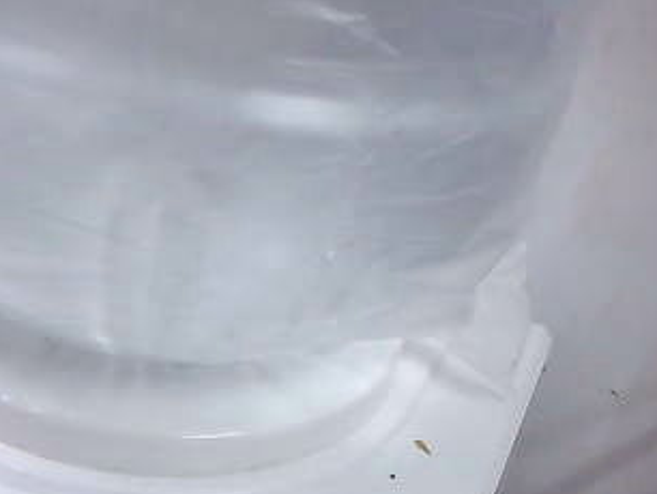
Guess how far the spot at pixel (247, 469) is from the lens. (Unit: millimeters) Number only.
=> 315
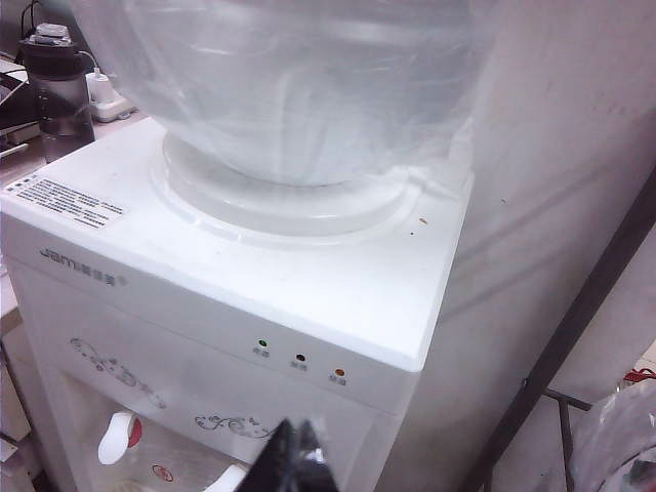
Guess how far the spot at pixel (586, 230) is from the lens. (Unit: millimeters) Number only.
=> 461
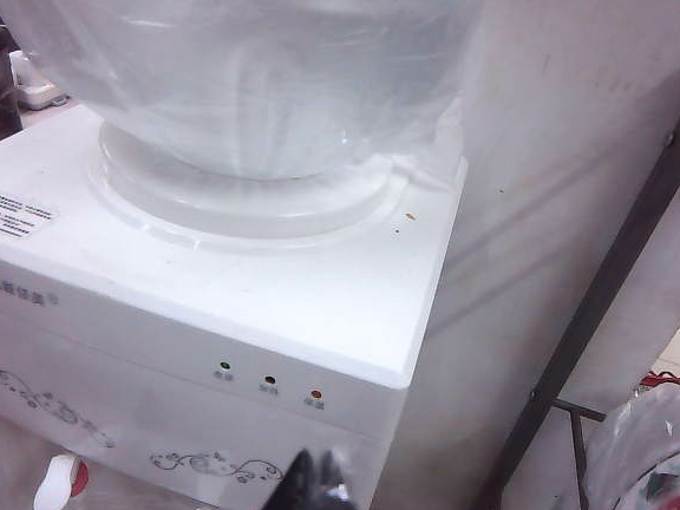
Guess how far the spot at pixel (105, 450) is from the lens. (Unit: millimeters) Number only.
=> 342
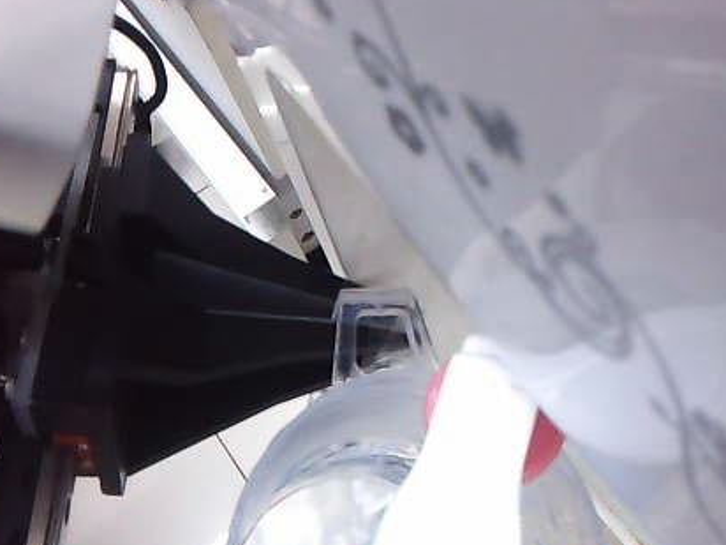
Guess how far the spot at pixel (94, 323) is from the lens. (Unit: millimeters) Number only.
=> 178
